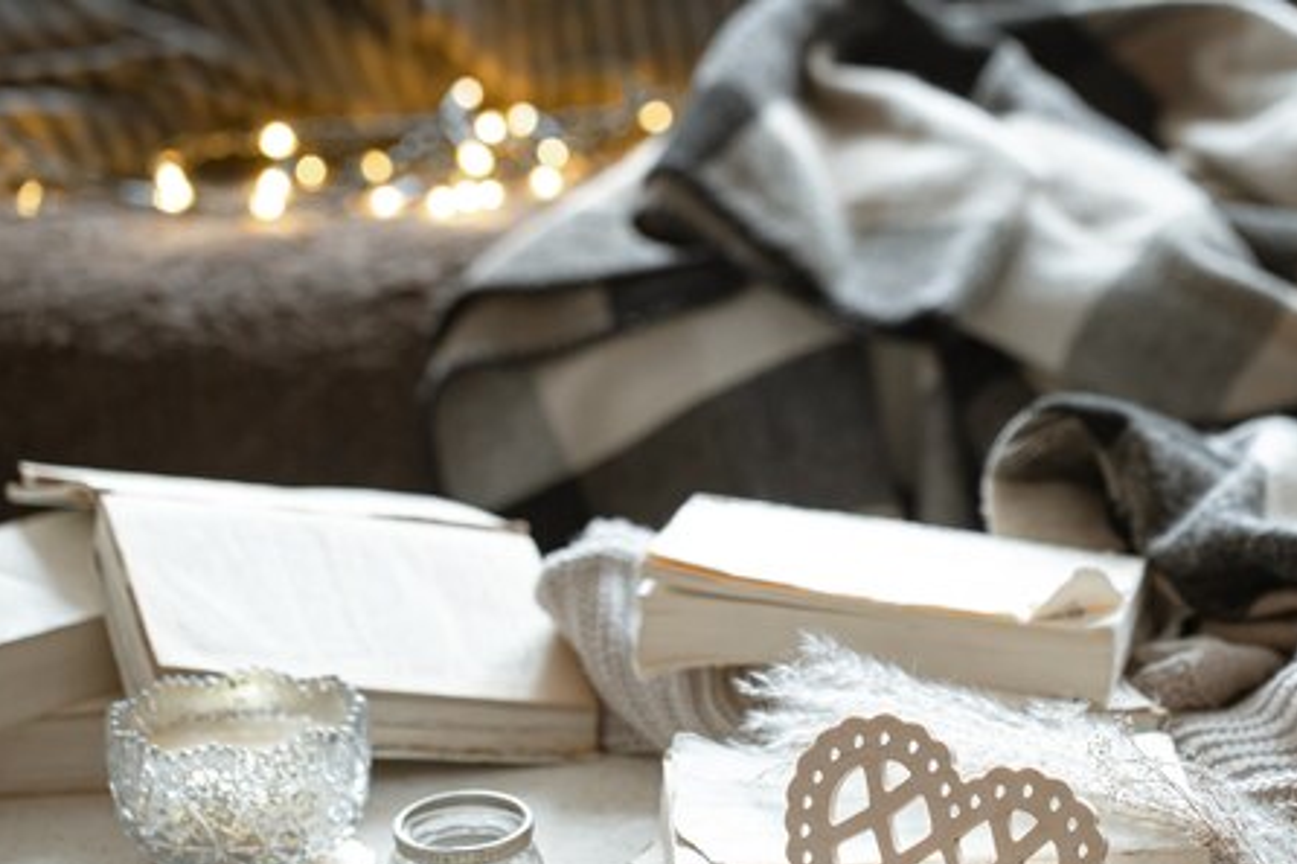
Question: Give me the depth of the clear glass object at pixel column 239, row 772. Roughly is fine. Write numbers in words.
Answer: One hundred twenty-four centimetres

Question: Please verify whether the lens is less than 57 centimetres from point column 591, row 574.
Answer: No

Question: Give the 3D distance separating the clear glass object at pixel column 239, row 772 and point column 286, row 376. Roughly is fine. Write numbers in words.
Answer: Fifty-two centimetres

Question: closer one? point column 760, row 181 / the open book at pixel column 335, row 606
Answer: The open book at pixel column 335, row 606

Question: I want to know how far point column 286, row 376 is from the camera. Roughly is fine. Write numbers in words.
Answer: One hundred seventy-three centimetres

